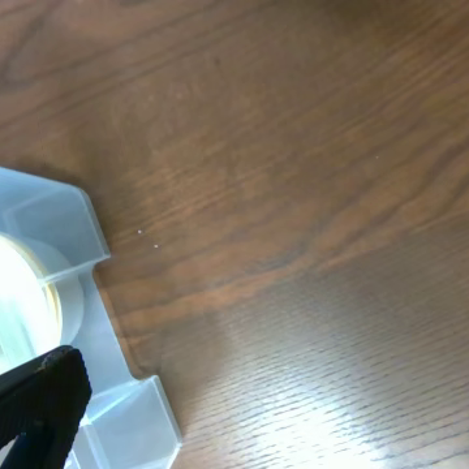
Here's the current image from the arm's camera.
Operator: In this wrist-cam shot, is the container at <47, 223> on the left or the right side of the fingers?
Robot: left
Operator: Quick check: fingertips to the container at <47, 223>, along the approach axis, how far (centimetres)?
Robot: around 22.1 centimetres
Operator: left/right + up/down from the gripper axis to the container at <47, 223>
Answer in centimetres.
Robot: left 18.1 centimetres and down 5.5 centimetres
